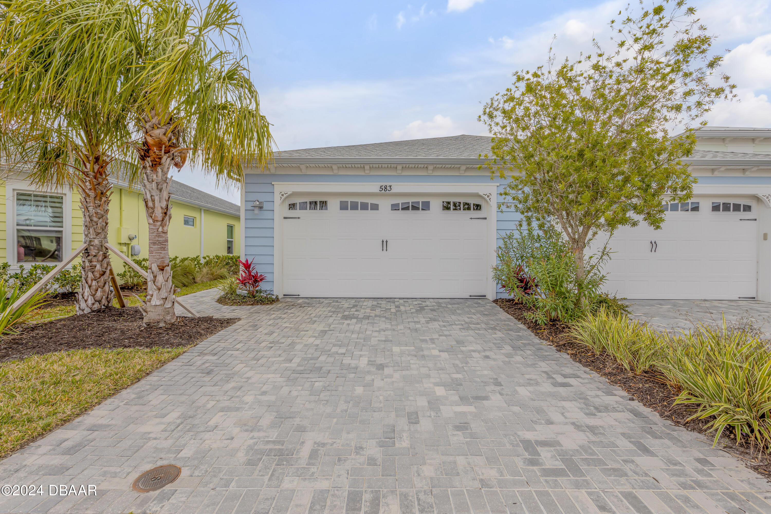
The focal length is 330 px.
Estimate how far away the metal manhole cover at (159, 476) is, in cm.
189.6
